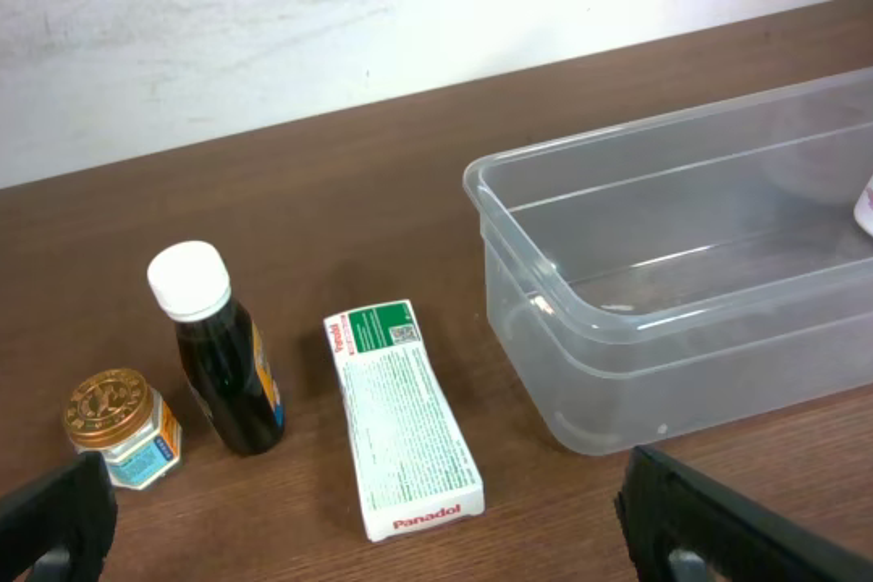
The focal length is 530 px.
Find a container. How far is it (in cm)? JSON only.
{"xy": [687, 265], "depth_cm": 33.2}
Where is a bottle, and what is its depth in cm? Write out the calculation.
Location: (217, 332)
Edge pixels: (183, 363), (258, 332)
Size in the image = √((258 − 183)² + (363 − 332)²) = 81 px
Physical size ≈ 3.5 cm
Distance from the camera = focal length × physical size / size in the image = 530 × 3.5 / 81 = 22.9 cm
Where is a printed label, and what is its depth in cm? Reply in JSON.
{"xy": [267, 382], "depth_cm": 25.6}
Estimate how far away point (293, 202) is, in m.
0.457
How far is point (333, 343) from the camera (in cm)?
28.4
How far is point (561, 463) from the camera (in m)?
0.247
